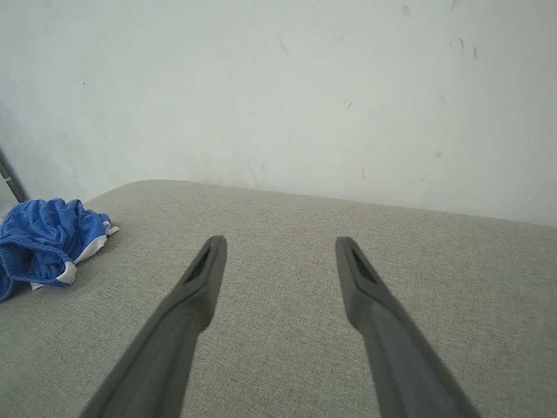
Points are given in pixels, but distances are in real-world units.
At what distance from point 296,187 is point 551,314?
48.0 cm

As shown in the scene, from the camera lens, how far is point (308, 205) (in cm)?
44.6

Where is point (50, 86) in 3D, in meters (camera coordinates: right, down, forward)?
(-0.731, -0.392, 0.904)

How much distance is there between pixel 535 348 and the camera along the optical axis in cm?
20.1

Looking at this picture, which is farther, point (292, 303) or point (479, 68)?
point (479, 68)

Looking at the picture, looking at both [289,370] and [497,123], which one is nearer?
[289,370]

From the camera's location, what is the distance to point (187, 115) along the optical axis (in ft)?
2.27

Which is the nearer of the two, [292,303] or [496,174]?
[292,303]

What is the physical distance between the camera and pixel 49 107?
97.0 cm

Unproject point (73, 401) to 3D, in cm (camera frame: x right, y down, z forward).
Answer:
(-16.1, 15.1, 22.0)

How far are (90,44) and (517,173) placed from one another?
38.17 inches

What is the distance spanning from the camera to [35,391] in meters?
0.23

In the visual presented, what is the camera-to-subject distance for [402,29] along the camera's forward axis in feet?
1.33

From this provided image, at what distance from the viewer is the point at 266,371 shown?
0.21 m

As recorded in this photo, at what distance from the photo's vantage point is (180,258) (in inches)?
13.46

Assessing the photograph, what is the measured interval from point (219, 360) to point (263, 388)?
43mm

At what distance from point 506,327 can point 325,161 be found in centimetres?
41.6

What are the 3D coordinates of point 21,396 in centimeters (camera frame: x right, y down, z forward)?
(-21.6, 15.8, 23.2)

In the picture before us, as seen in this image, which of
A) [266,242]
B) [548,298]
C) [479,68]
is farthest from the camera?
[479,68]

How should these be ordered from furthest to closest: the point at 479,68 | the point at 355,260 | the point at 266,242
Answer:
the point at 479,68 > the point at 266,242 > the point at 355,260

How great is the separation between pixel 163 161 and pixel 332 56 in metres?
0.56

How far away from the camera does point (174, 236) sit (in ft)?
1.26

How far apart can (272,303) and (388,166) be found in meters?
0.37
